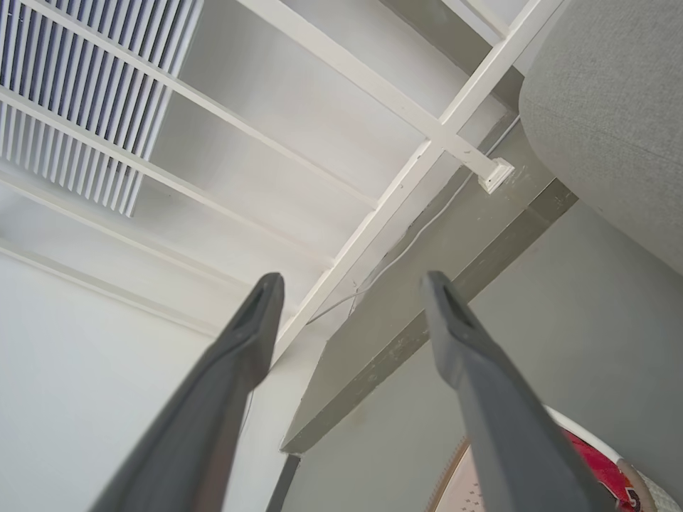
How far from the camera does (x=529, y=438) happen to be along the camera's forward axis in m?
0.061

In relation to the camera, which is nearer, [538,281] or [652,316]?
[652,316]

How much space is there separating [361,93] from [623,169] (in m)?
0.745

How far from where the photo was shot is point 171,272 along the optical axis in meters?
1.014

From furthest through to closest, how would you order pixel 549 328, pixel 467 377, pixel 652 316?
pixel 549 328 → pixel 652 316 → pixel 467 377

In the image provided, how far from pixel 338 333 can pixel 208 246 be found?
49.1 cm

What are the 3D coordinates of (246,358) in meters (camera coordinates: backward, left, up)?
(-0.082, 0.022, -0.024)

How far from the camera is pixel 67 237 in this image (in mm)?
917

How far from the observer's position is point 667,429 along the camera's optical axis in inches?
15.16

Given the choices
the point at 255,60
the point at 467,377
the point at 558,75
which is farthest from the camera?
the point at 255,60

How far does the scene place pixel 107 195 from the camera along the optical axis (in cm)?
86.5

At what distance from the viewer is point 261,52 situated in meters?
0.840

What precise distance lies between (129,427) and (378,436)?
682 mm

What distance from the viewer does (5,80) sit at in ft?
2.240

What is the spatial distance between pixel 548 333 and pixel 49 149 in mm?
1105

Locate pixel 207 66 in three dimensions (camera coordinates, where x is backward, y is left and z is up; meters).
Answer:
(-0.853, 0.332, 0.470)

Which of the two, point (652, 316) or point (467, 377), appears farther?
point (652, 316)

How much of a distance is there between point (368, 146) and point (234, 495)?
1069 mm

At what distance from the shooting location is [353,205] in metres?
1.051

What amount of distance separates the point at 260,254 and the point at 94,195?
46.6 centimetres

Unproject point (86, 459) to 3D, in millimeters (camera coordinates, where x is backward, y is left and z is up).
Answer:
(-899, 676, -541)

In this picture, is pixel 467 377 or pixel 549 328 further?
pixel 549 328

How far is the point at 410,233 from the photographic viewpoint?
1.012 m
